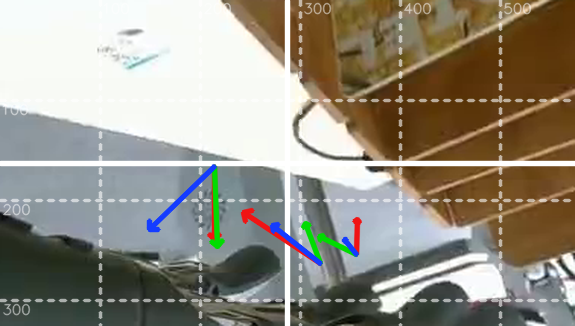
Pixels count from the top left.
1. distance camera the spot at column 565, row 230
approx. 9.8 in
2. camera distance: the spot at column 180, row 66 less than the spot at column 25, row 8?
no
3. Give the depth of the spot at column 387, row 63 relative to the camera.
approx. 5.1 in
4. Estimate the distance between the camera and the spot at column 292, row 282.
approx. 59.2 in
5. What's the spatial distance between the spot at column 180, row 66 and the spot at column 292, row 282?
approx. 49.6 in
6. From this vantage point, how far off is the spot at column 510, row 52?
approx. 7.9 in
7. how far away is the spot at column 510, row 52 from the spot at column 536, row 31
approx. 0.4 in
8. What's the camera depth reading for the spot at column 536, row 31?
approx. 7.7 in
